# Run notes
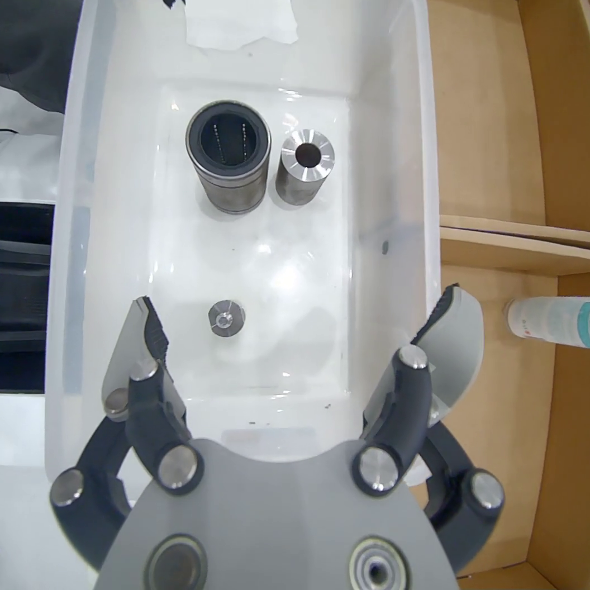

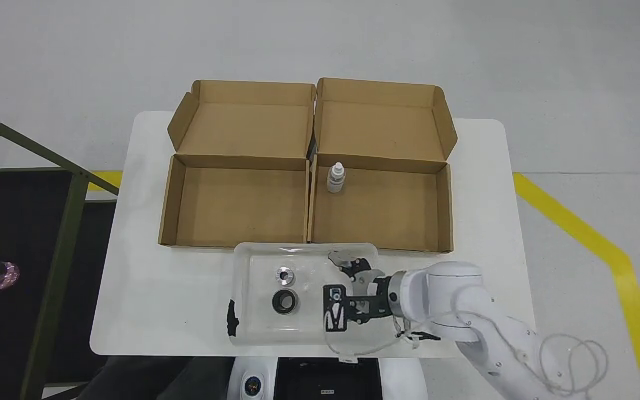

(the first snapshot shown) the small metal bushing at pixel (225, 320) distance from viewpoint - 0.173 meters.
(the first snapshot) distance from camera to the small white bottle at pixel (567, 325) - 0.190 meters.
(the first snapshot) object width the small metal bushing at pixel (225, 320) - 0.023 meters.
